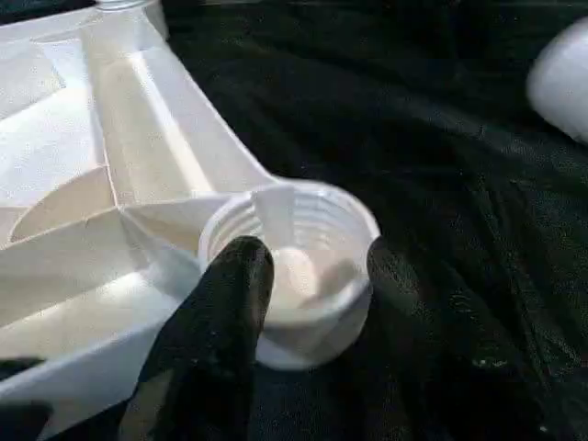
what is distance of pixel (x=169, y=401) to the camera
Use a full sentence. The range from the camera to pixel (x=169, y=401) is 5.9 cm.
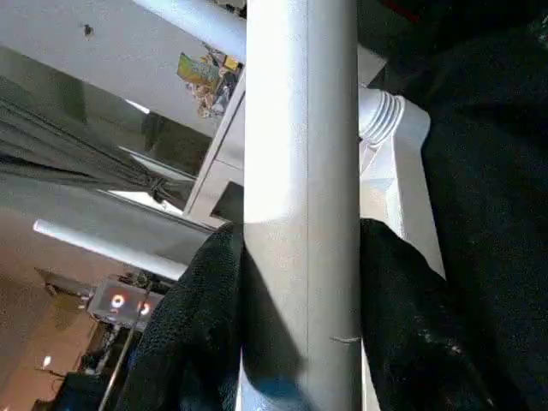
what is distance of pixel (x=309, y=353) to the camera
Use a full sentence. The range from the camera to pixel (x=309, y=353) is 7.8 cm.
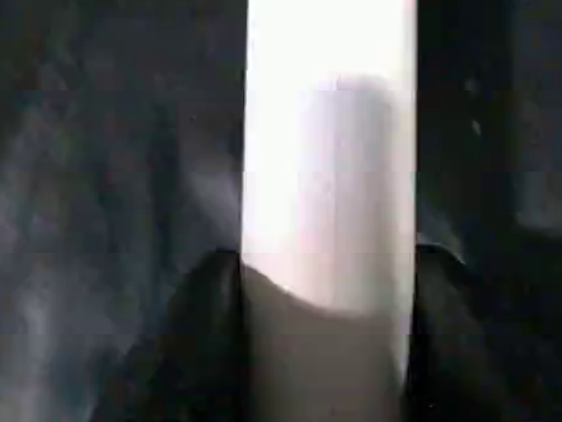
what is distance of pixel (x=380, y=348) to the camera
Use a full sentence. The range from the camera to pixel (x=380, y=348) is 8.7 cm.
